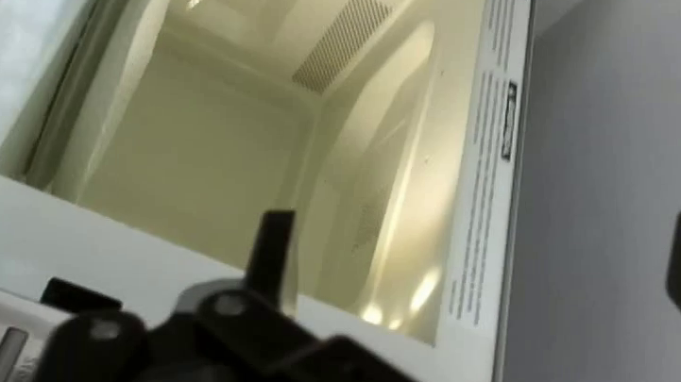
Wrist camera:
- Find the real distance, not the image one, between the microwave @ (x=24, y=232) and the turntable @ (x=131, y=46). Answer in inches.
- Approximately 4.0 inches.
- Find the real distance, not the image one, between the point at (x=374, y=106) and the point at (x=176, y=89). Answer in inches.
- Approximately 8.0 inches.
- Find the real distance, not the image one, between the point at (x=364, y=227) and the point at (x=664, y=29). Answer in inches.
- Approximately 10.2 inches.
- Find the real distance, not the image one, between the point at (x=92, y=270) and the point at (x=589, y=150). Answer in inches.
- Approximately 15.0 inches.
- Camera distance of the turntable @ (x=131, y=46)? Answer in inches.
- Its depth is about 12.3 inches.
